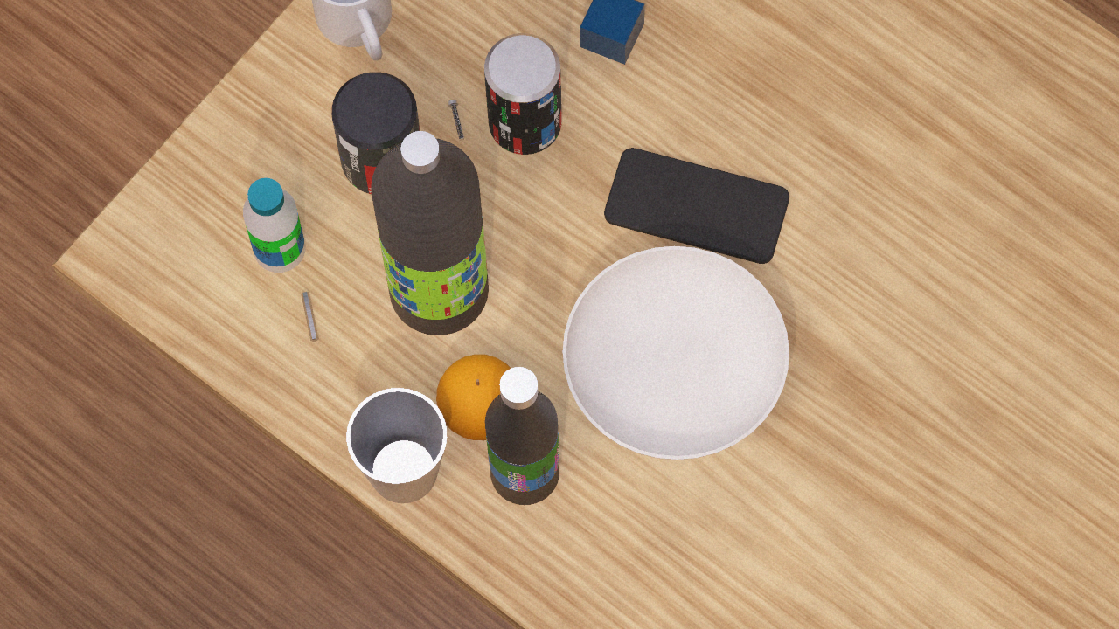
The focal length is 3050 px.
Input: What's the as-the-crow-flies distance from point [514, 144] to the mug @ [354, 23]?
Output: About 0.6 feet.
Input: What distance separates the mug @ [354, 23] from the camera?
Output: Roughly 8.9 feet from the viewpoint.
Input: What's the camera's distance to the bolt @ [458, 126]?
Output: About 9.0 feet from the camera.
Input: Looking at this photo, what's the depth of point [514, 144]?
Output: 8.9 feet.
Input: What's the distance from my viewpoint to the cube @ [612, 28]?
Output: 8.9 feet or so.
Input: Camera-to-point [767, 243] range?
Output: That's 8.8 feet.
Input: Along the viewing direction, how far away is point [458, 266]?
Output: That's 8.3 feet.
